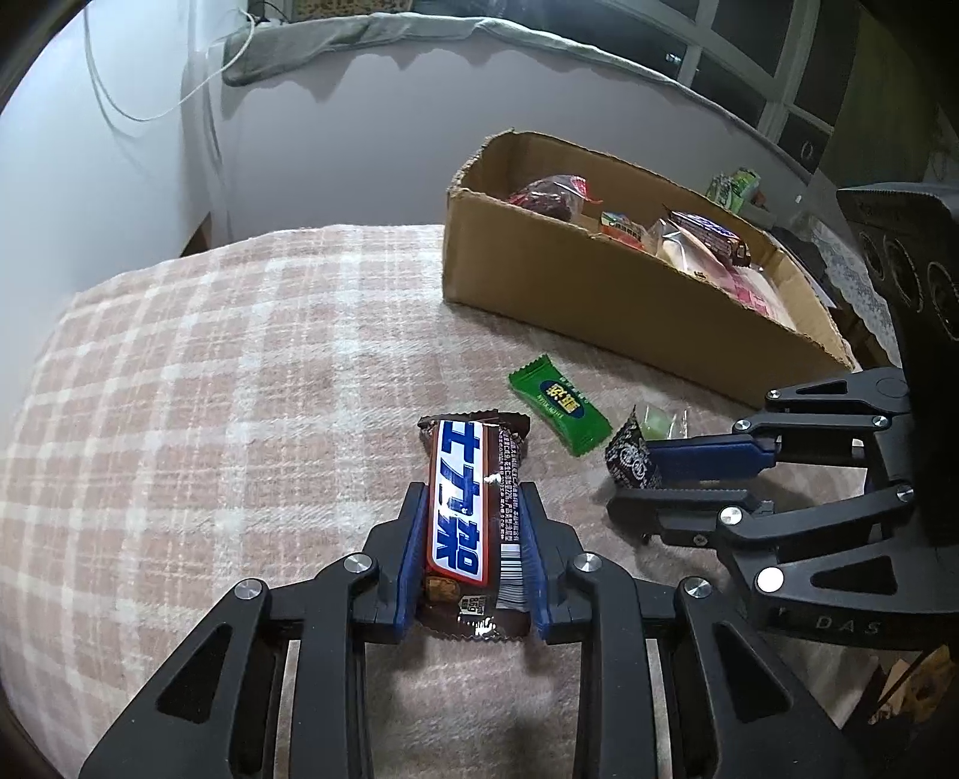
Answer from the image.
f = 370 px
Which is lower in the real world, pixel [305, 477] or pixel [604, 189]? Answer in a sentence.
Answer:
It's pixel [305, 477].
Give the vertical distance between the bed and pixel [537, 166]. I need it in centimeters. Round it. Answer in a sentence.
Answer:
It's 4 centimeters up.
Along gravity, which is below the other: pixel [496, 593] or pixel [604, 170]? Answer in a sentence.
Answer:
Pixel [496, 593] is lower.
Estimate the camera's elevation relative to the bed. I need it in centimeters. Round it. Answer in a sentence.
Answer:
The camera is at 13 centimeters.
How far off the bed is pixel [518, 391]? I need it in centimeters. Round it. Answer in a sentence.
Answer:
Its height is 0 centimeters.
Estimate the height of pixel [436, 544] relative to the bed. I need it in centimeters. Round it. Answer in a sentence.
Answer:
Its height is 2 centimeters.
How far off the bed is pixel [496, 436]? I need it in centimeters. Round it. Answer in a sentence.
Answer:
It's 2 centimeters up.
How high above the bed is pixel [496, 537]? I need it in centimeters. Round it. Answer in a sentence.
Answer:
It's 2 centimeters up.
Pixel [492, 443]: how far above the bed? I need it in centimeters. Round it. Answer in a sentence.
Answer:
It's 2 centimeters up.
